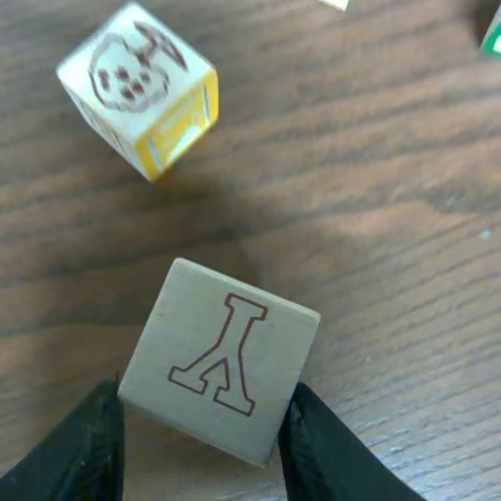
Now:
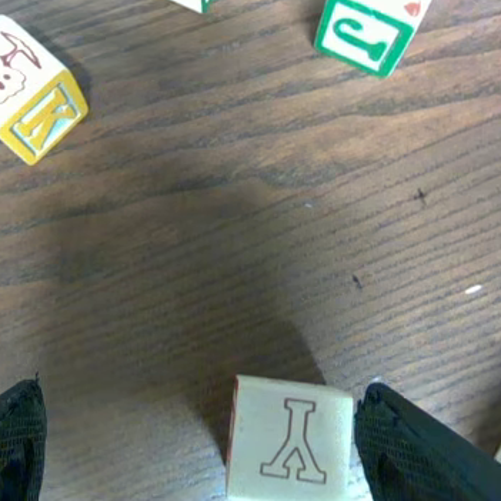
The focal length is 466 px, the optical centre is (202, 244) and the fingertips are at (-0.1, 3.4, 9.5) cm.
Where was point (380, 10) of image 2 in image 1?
out of view
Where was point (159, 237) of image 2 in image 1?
[307, 270]
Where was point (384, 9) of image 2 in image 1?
out of view
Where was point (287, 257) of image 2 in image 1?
[463, 296]
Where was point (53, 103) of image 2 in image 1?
[190, 109]
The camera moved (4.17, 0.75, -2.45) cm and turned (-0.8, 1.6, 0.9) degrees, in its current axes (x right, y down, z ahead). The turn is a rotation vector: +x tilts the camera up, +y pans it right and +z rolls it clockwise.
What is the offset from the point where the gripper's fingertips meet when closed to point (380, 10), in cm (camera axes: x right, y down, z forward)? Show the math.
Match in image 1: out of view, so can't triangulate
Estimated depth: about 14.1 cm
Right of the camera: about 5.5 cm
Down from the camera: about -7.2 cm
Offset = (right, down, depth) - fingertips = (5.5, -7.2, 14.1) - (-0.1, 3.4, 9.5) = (5.6, -10.6, 4.6) cm
Between the fingers? no
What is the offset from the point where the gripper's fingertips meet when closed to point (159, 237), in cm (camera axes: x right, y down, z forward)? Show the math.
Match in image 1: (307, 270)
Lens distortion: small
Corrected for the turn = (307, 270) rotated by (0.8, -1.6, -0.9) degrees = (294, 262)
Shift in x = 294 - 159 = 135 px
Pixels from centre = 294 - 202 = 92 px
Depth = (focal length * move right - pixels from centre * move ahead) / shift = (466 * 4.17 - 92 * (-2.45)) / 135 = (1943.22 - (-225.4)) / 135 = 2168.62 / 135 = 16.1 cm
Right of the camera = (x - centre x) * depth / focal length = (159 - 202) * 16.1 / 466 = -1.5 cm
Down from the camera = (y - centre y) * depth / focal length = (237 - 244) * 16.1 / 466 = -0.2 cm
Offset = (right, down, depth) - fingertips = (-1.5, -0.2, 16.1) - (-0.1, 3.4, 9.5) = (-1.4, -3.6, 6.6) cm
Between the fingers? no
